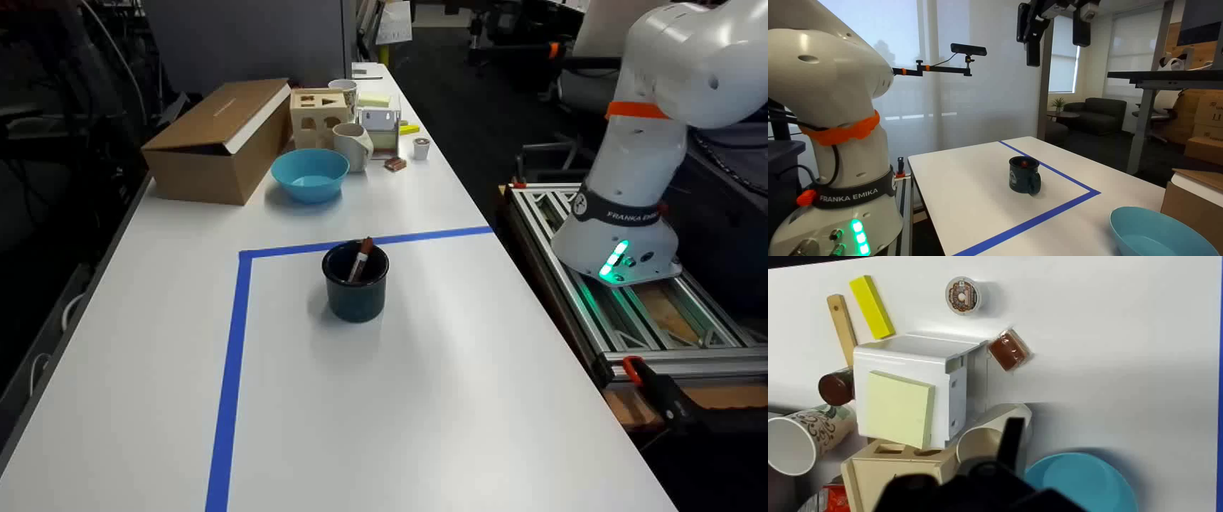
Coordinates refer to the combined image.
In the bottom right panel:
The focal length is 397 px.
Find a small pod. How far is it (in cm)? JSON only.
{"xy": [963, 295], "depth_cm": 52.2}
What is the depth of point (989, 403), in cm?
60.8
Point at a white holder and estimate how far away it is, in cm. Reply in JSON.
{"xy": [951, 397], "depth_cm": 47.4}
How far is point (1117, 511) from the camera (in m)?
0.602
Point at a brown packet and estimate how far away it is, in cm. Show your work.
Location: (1009, 349)
Endpoints: (997, 336), (1021, 364)
Apparent span = sqrt((1021 - 997)**2 + (364 - 336)**2) = 37 px
Actual span ~ 5.1 cm
Distance from the camera = focal length * actual span / apparent span = 397 * 5.1 / 37 = 54.7 cm
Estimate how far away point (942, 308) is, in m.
0.582
